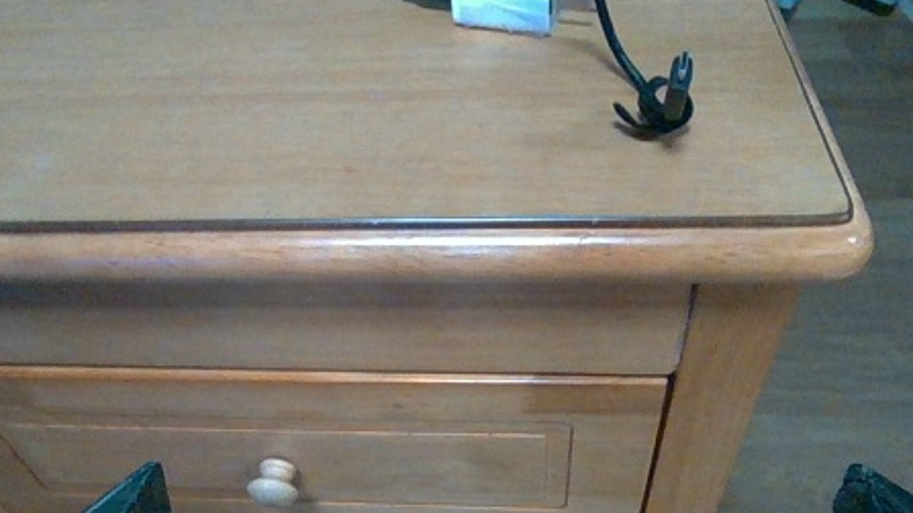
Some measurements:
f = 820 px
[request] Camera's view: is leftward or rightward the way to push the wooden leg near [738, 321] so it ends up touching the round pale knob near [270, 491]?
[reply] leftward
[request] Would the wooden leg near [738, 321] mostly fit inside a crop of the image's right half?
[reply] yes
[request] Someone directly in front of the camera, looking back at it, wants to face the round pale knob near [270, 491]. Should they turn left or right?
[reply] right
